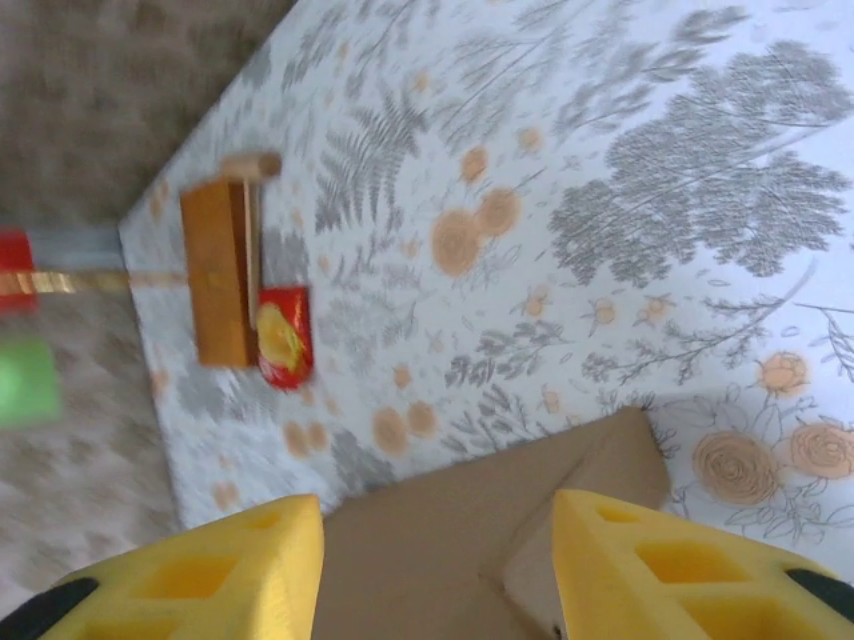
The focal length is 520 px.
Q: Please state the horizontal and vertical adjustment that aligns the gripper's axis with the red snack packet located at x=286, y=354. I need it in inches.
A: 5.6 to the left, 7.0 down
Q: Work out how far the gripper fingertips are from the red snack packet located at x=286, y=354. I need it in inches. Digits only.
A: 17.6
